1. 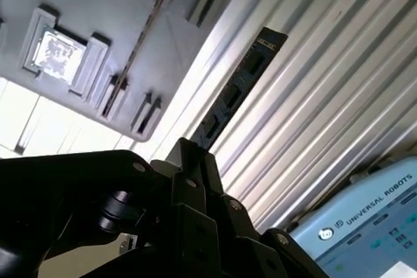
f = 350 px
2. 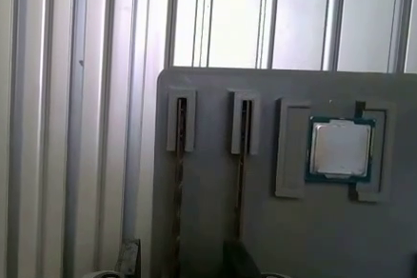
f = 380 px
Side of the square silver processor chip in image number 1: left.
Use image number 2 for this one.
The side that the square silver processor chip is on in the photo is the right.
